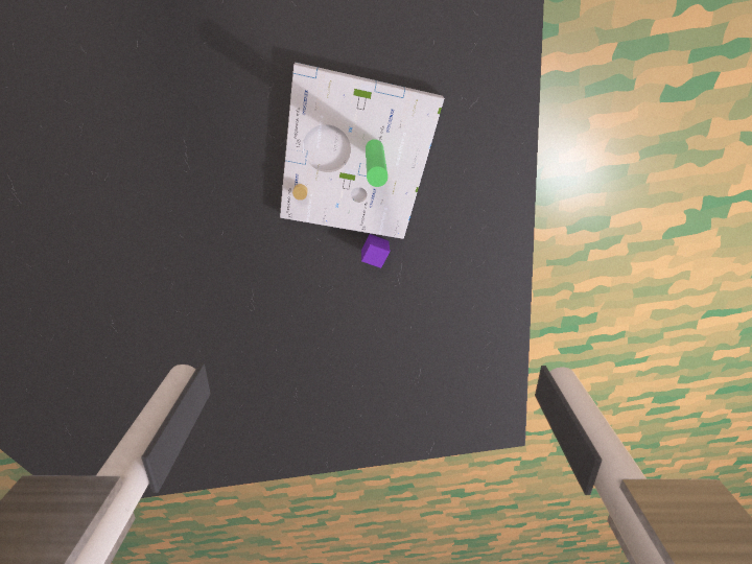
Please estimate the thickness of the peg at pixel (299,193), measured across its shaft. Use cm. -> 1.3
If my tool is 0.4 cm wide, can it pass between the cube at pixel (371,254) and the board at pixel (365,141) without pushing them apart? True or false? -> True.
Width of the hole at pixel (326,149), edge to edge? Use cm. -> 4.1
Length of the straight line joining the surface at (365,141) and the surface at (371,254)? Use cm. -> 10.6
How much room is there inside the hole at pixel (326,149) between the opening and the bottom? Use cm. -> 0.5
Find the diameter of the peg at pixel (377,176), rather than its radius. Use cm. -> 1.6
